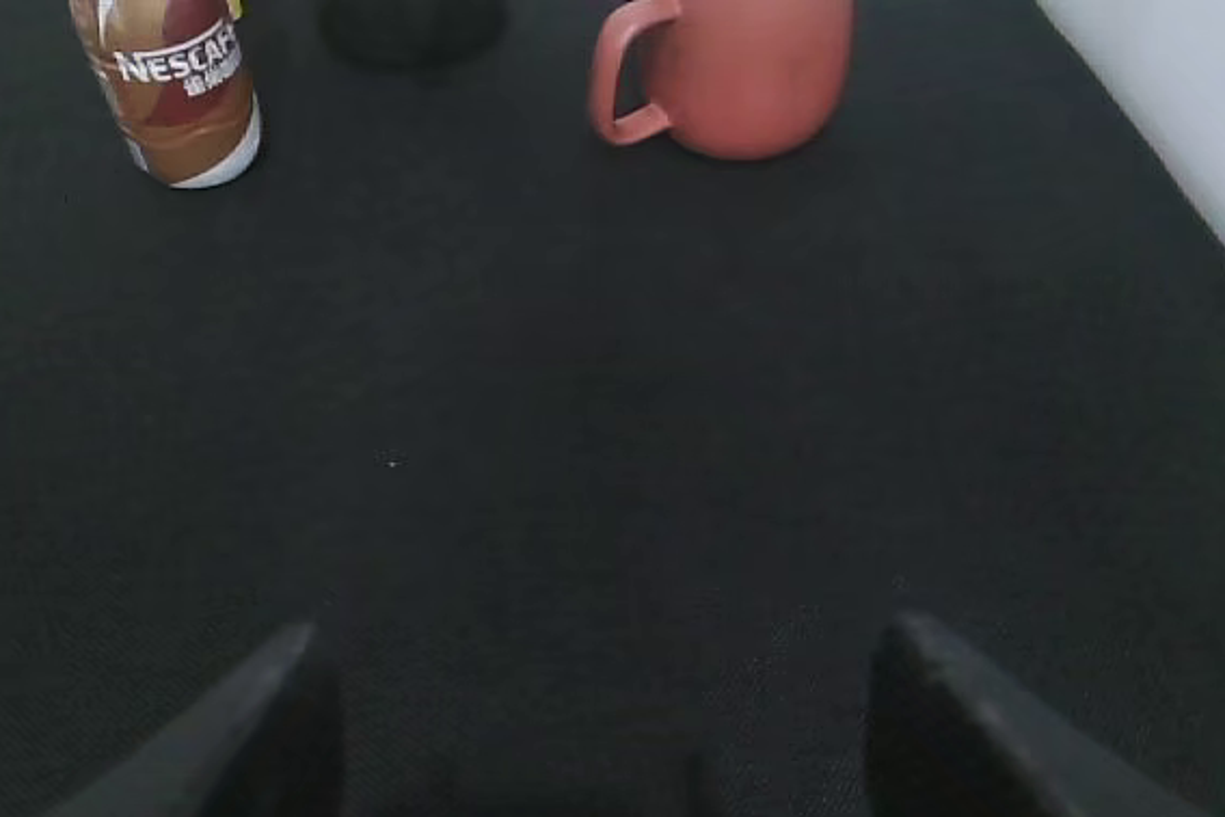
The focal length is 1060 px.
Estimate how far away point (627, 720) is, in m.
0.27
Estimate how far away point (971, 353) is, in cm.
33.5
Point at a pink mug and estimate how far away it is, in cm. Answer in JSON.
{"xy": [733, 63], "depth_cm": 37.4}
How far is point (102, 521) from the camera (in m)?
0.30
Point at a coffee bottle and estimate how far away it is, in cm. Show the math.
Position in the image: (167, 85)
Endpoints: (106, 100), (250, 74)
Span in the image = sqrt((250 - 106)^2 + (100 - 74)^2) = 146 px
Physical span ≈ 4.9 cm
Depth = focal length * physical span / span in the image = 1060 * 4.9 / 146 = 35.6 cm
